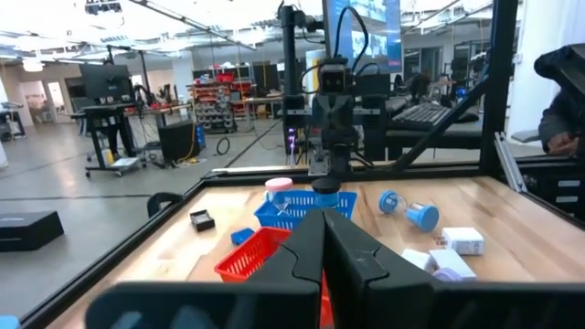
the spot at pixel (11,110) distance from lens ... 497.0 centimeters
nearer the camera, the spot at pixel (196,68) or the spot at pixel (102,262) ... The spot at pixel (102,262)
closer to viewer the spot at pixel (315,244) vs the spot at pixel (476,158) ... The spot at pixel (315,244)
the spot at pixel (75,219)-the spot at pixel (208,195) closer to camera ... The spot at pixel (208,195)
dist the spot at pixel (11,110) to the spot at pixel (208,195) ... 634.0 centimeters
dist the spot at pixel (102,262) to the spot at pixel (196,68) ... 511.8 centimeters
